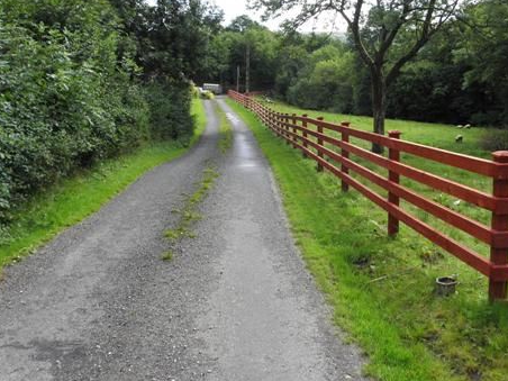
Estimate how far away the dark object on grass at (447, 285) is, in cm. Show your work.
Endpoints: (434, 285), (456, 285)
Actual size: about 18.8 cm
Apparent size = 456 - 434 = 22 px
Focal length: about 470 px
Depth = focal length * actual size / apparent size = 470 * 18.8 / 22 = 401.6 cm
